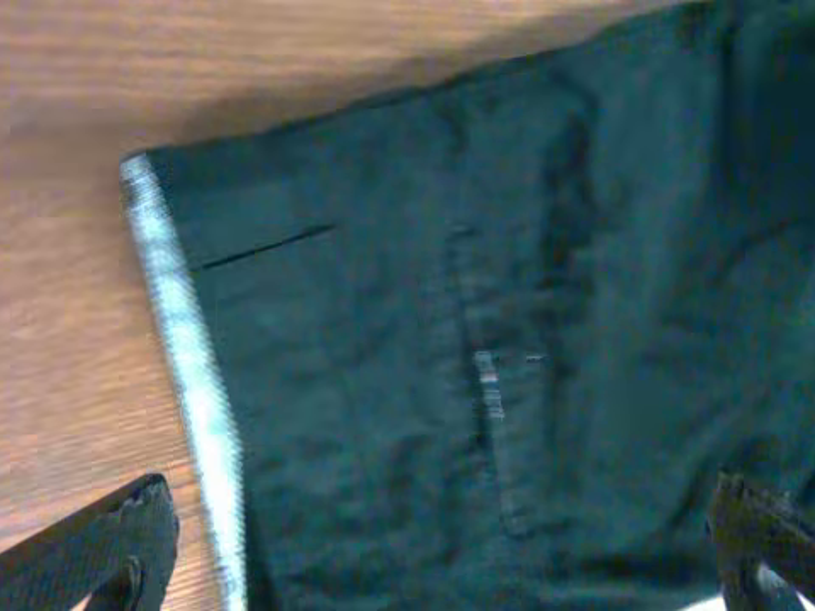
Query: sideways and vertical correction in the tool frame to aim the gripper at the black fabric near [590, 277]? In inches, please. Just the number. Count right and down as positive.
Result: (2.8, 1.4)
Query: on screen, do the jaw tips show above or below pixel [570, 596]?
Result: above
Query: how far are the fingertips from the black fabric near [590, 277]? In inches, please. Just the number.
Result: 7.7
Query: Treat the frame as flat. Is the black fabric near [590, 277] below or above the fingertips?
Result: above
